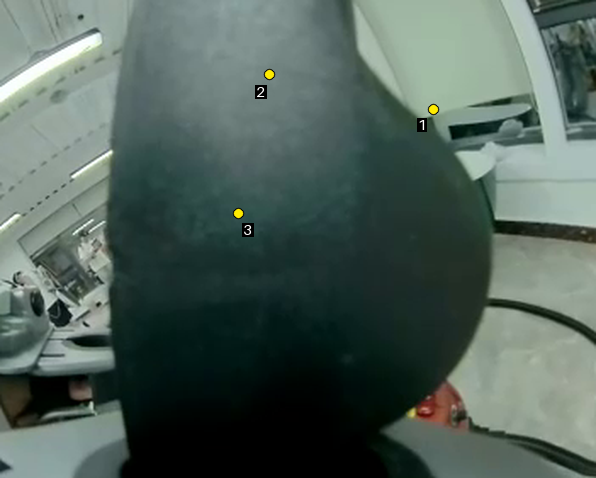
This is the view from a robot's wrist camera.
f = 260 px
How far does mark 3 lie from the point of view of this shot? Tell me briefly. Somewhere near 4.8 cm.
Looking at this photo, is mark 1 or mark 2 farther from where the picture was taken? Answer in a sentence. I'd go with mark 1.
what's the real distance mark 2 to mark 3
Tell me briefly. Best guess: 3.0 cm.
